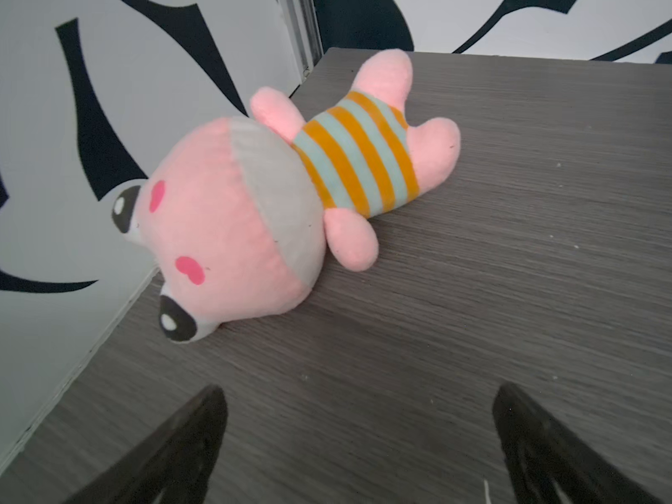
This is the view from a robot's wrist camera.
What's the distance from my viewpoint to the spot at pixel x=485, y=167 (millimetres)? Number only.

225

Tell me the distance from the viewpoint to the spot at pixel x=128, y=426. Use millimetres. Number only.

169

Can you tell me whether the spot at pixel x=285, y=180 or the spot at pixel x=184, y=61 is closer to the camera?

spot at pixel x=285, y=180

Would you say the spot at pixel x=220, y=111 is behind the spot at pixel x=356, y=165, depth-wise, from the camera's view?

Yes.

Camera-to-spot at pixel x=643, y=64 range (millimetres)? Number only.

272

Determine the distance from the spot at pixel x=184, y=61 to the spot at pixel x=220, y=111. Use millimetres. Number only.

54

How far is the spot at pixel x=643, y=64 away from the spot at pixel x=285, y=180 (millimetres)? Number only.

403

